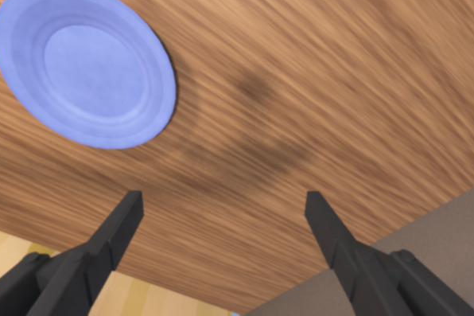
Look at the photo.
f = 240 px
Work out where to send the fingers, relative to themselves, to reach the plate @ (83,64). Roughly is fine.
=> 0.17 m left, 0.07 m up, 0.18 m forward
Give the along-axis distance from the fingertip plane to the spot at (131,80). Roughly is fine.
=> 0.18 m
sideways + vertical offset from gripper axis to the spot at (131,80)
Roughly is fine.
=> 0.11 m left, 0.05 m up
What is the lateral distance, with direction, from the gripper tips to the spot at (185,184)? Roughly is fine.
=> 0.07 m left
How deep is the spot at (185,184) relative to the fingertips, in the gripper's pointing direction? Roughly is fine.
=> 0.23 m
